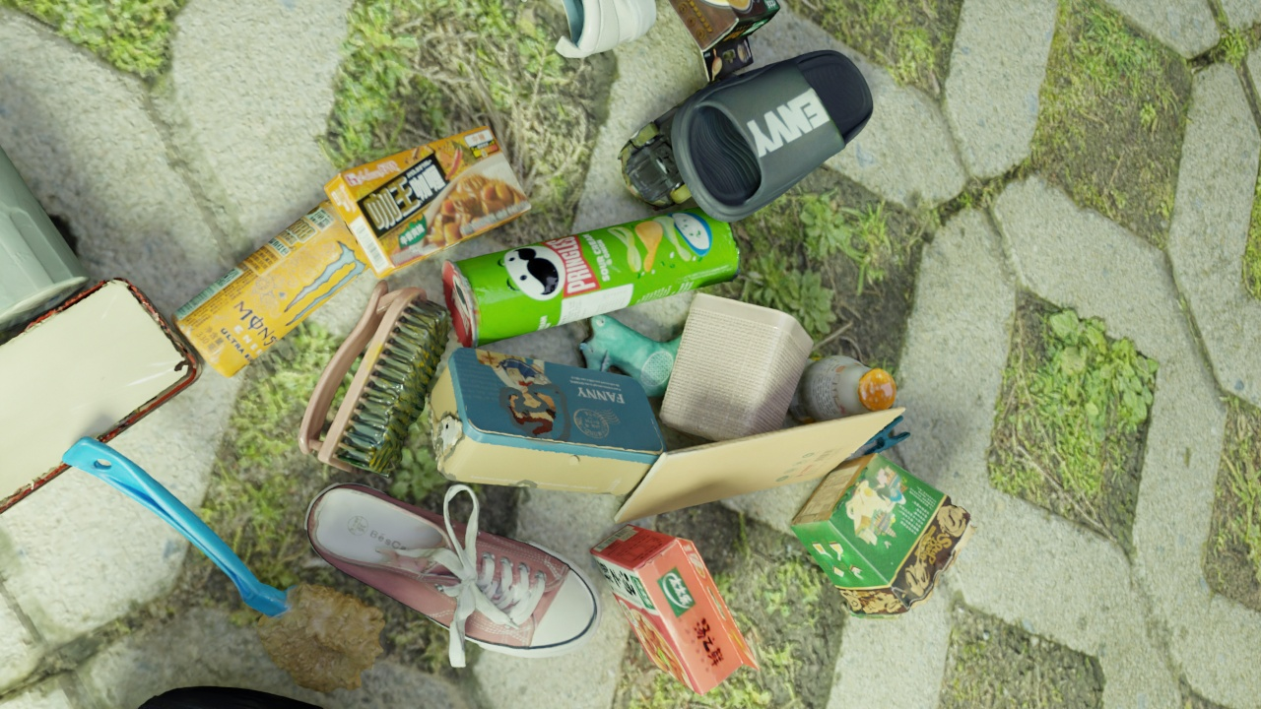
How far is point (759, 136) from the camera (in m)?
0.72
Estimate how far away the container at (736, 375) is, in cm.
74.2
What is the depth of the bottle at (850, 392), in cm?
77.9
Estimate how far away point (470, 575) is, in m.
0.62
